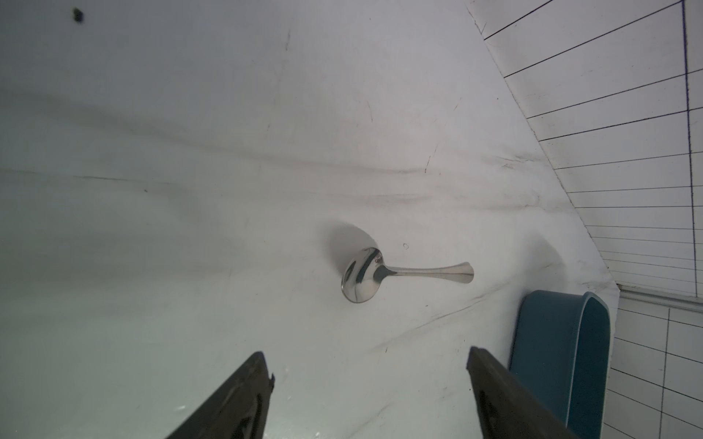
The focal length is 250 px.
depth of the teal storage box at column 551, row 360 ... 11 in.
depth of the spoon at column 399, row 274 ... 8 in.
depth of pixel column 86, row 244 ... 4 in.
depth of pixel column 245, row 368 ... 3 in.
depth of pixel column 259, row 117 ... 5 in.
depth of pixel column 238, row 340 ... 5 in.
